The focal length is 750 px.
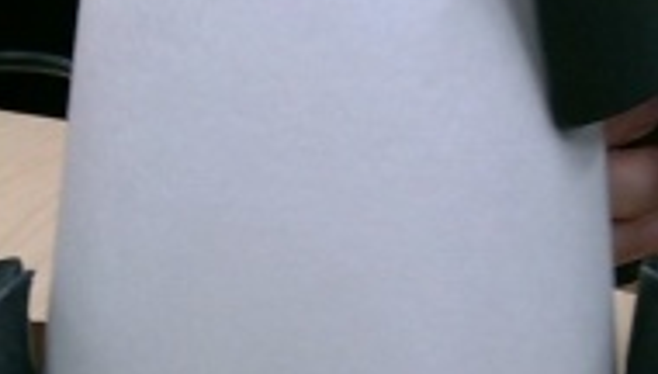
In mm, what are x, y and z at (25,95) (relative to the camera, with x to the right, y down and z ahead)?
(-501, -152, 1214)

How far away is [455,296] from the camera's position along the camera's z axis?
82 mm

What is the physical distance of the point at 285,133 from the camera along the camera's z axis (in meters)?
0.079

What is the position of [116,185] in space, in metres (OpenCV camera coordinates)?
(-0.025, 0.000, 0.086)

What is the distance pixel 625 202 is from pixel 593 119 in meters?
0.103

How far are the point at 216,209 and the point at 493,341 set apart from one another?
0.034 m

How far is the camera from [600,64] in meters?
0.082

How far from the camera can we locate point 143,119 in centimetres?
8.4

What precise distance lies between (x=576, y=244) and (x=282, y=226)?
0.033 meters

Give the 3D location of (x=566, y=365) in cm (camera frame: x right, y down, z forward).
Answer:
(2.3, 1.8, 7.6)

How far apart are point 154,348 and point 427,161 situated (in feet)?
0.112

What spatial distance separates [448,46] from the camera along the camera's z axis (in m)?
0.081

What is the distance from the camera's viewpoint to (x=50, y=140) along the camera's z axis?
0.572 metres

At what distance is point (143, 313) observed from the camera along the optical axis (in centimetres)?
7.1

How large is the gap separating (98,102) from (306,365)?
0.141 feet

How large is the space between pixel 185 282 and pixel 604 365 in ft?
0.150

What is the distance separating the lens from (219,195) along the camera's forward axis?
0.252 feet

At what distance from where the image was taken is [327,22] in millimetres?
79
